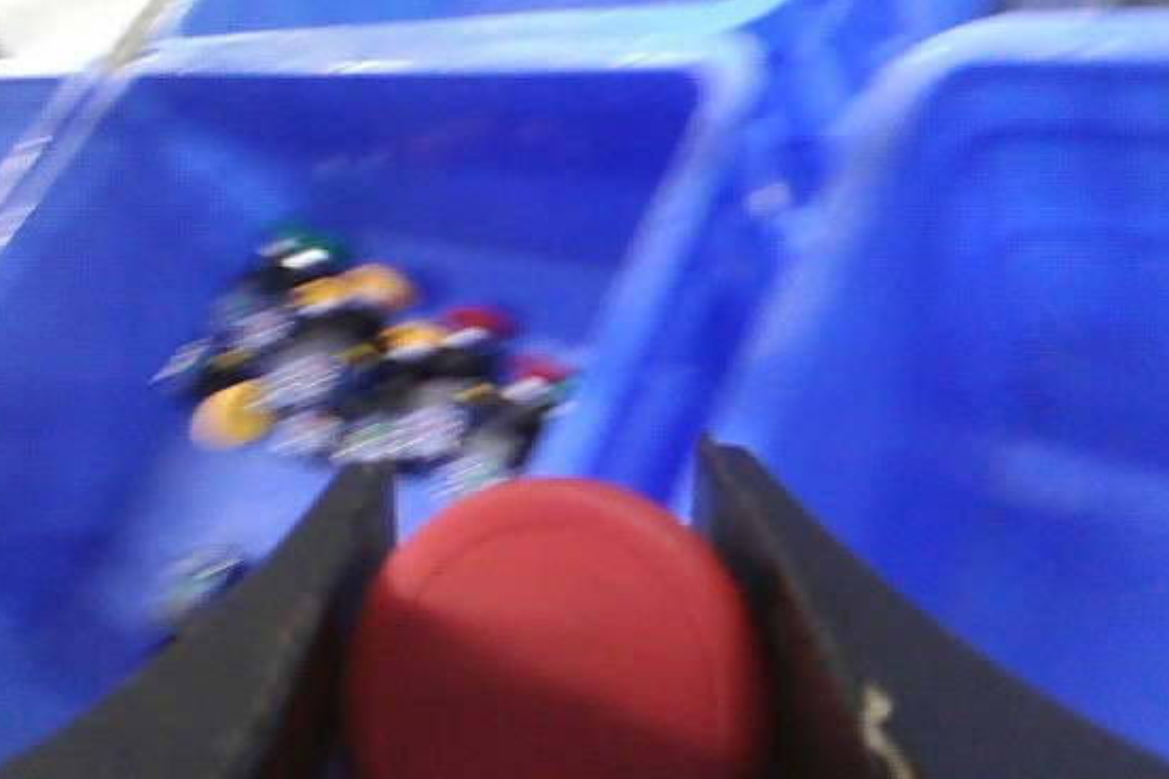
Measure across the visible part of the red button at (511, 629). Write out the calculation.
Physical span ≈ 3.4 cm
Edge pixels: (358, 629), (752, 629)
Span in the image = 752 − 358 = 394 px
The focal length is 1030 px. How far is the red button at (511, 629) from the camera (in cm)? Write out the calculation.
Depth = focal length × physical span / span in the image = 1030 × 3.4 / 394 = 8.9 cm
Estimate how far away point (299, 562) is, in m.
0.090
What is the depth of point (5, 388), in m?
0.567
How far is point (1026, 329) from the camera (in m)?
0.366
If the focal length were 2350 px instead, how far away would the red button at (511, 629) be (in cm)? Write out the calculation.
Depth = focal length × physical span / span in the image = 2350 × 3.4 / 394 = 20.3 cm
